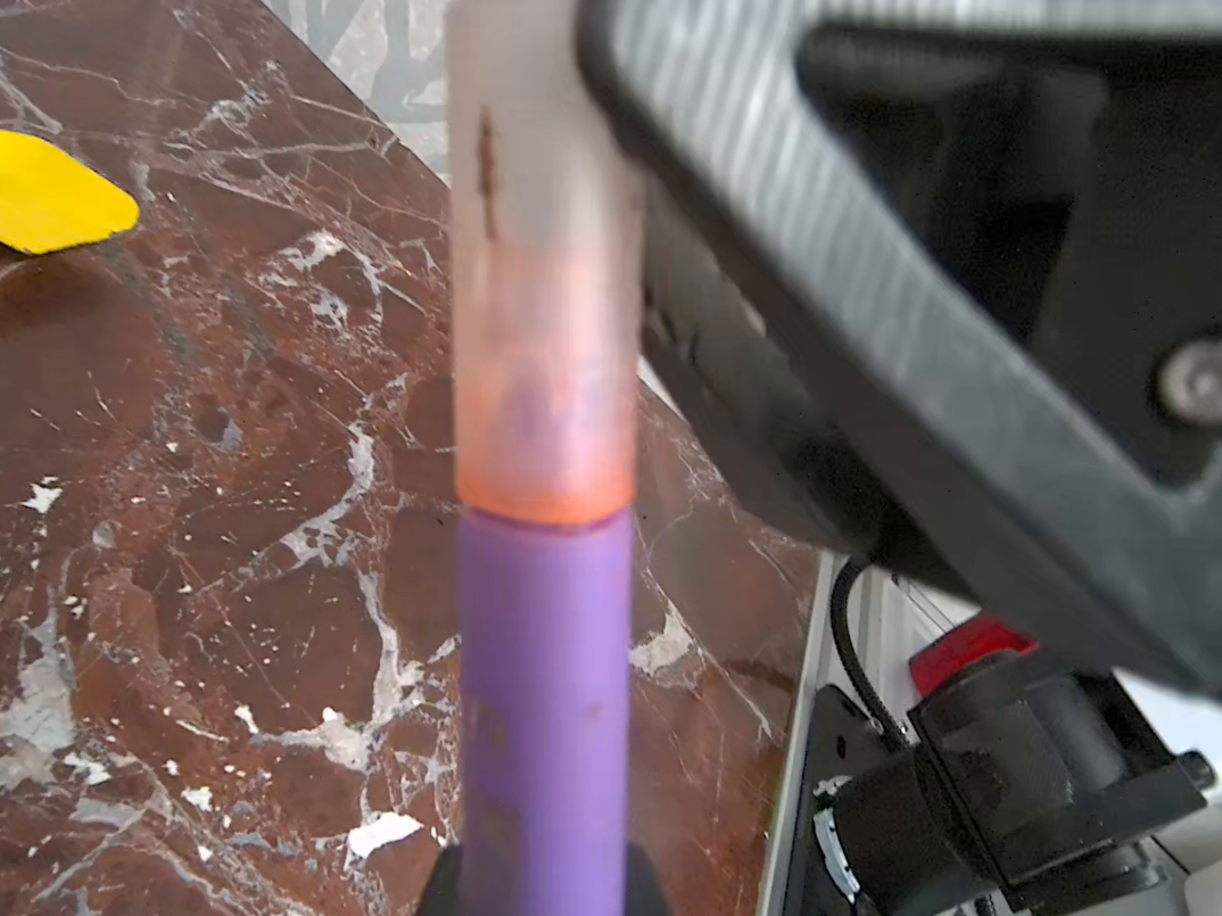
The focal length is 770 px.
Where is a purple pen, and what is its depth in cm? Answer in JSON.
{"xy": [547, 234], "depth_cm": 5.3}
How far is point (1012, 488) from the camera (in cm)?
6.3
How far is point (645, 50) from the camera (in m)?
0.049
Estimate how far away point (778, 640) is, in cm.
48.2
